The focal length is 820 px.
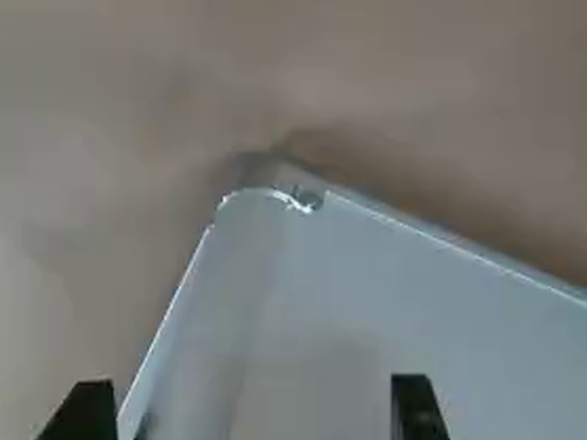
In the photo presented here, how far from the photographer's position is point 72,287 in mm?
274

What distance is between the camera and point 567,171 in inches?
8.61

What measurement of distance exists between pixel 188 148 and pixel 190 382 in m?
0.092

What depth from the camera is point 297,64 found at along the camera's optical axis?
210 mm

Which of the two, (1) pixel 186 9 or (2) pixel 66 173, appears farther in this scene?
(2) pixel 66 173

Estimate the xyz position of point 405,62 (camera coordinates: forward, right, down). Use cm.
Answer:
(20.5, 2.9, -4.1)

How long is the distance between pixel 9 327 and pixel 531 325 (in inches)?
7.09

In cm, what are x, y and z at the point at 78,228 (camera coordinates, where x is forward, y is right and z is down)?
(25.8, -6.7, 0.2)

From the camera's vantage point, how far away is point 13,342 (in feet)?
0.971

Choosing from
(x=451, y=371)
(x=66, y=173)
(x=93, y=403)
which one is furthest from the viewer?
(x=66, y=173)

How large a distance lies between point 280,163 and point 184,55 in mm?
39

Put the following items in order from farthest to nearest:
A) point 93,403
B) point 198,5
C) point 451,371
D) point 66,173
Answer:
point 66,173
point 198,5
point 451,371
point 93,403

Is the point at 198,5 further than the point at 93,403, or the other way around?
the point at 198,5

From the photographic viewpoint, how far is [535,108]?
0.208m

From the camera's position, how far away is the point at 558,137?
0.697 feet

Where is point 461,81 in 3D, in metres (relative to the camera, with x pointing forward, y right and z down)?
(0.207, 0.043, -0.036)

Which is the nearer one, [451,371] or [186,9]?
[451,371]

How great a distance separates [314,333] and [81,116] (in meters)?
0.101

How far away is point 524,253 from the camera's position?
238 millimetres

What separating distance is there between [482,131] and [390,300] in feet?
0.179

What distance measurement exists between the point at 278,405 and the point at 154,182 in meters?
0.102

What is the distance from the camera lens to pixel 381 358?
0.179 metres

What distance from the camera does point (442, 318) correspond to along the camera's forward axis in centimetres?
19.6
